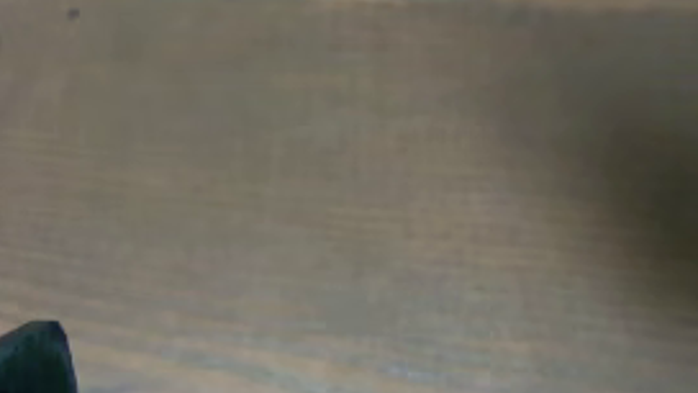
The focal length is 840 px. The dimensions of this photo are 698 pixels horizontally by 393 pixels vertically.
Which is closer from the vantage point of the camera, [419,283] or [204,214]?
[419,283]

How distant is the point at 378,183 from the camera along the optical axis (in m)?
0.358

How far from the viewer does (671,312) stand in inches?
12.46

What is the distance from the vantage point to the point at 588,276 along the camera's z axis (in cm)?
32.8

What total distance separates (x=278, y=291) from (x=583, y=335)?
12.3 centimetres

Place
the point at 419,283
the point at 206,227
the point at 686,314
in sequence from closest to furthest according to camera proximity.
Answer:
the point at 686,314 → the point at 419,283 → the point at 206,227

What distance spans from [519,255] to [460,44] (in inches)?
3.95

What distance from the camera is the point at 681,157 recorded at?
33.4 cm

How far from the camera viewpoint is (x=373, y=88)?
0.373m

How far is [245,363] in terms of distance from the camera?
0.347 metres

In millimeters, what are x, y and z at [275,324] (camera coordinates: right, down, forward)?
(-27, 50, 349)

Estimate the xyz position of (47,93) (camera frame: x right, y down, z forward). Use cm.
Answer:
(-13.6, -4.9, 40.5)

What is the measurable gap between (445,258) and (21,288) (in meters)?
0.177

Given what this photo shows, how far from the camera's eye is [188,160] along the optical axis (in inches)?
14.96

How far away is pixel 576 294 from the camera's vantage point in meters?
0.327

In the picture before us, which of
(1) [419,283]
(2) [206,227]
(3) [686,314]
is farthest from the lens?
(2) [206,227]

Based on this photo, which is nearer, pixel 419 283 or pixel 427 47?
pixel 419 283

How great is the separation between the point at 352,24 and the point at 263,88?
50 mm

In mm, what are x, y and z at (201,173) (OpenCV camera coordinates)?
(-62, -11, 377)

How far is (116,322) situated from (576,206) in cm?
19.2

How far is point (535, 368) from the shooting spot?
1.056 ft
